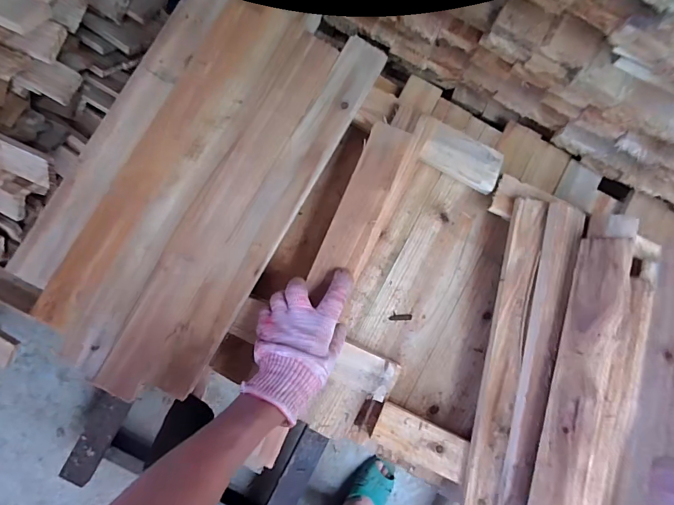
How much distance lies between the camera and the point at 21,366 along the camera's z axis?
3.168 ft

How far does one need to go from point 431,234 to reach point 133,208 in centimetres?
39.1

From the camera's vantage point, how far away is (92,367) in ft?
1.50

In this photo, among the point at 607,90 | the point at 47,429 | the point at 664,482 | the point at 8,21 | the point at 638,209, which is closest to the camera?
the point at 664,482

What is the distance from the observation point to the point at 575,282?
0.49 m

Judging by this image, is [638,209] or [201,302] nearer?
[201,302]

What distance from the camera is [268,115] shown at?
1.604ft

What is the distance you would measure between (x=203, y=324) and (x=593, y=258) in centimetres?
49.2

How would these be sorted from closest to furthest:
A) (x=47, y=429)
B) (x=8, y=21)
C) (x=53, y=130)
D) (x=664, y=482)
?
(x=664, y=482), (x=8, y=21), (x=53, y=130), (x=47, y=429)

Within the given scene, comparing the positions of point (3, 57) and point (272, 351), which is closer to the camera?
point (272, 351)

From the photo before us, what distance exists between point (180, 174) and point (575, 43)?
0.46m

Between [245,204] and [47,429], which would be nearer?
[245,204]

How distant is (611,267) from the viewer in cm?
47.8

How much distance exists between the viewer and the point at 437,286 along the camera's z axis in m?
0.55

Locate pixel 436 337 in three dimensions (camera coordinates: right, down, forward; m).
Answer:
(0.140, 0.120, 0.542)

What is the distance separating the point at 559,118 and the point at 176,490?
610mm

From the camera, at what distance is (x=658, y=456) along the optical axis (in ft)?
1.20

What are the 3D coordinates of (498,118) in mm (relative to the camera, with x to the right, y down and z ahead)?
(242, -201, 579)

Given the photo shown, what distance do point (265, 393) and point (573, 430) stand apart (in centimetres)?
36.5

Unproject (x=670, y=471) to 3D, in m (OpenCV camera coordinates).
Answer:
(0.302, 0.199, 0.349)

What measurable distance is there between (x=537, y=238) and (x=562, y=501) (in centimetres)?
31.2

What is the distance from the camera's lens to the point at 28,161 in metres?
0.58

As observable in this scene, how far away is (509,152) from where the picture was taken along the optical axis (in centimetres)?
56.1
